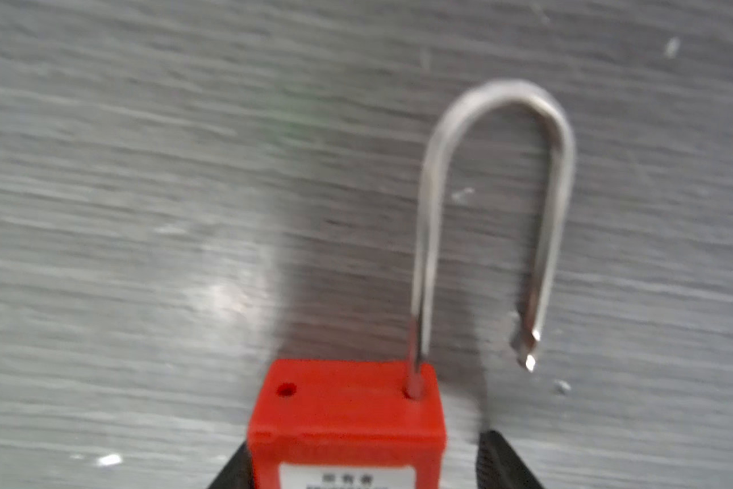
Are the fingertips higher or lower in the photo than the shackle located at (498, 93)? lower
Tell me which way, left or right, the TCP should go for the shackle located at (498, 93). right
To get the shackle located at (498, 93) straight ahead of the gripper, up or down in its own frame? up
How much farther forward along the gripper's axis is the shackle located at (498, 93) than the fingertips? around 11 millimetres
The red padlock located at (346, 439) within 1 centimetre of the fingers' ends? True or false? false
